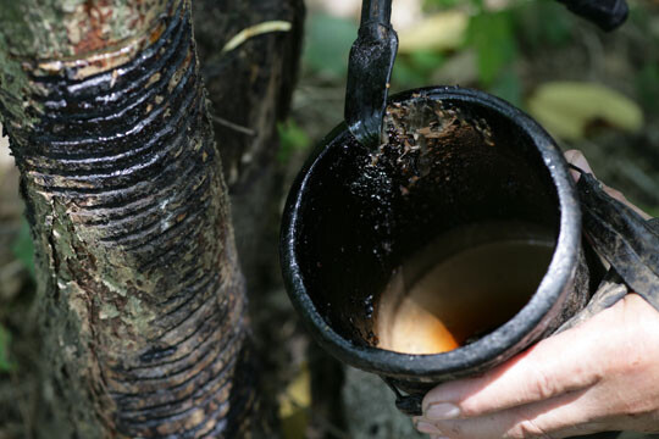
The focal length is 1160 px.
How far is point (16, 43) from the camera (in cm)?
39.7
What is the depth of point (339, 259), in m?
0.492
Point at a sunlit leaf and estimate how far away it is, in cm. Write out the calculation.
Pixel: (582, 109)
Edges: (529, 104), (642, 114)
Span in pixels = √((642 − 529)² + (114 − 104)²) = 113 px
Real span ≈ 8.2 cm
Distance = focal length × real span ÷ span in pixels = 1160 × 8.2 ÷ 113 = 84.2 cm
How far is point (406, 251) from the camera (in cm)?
54.7
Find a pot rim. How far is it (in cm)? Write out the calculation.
Pixel: (499, 335)
Edges: (314, 333), (575, 194)
Span in pixels = √((575 − 314)² + (333 − 194)²) = 296 px
Real span ≈ 10.7 cm
Distance = focal length × real span ÷ span in pixels = 1160 × 10.7 ÷ 296 = 41.9 cm
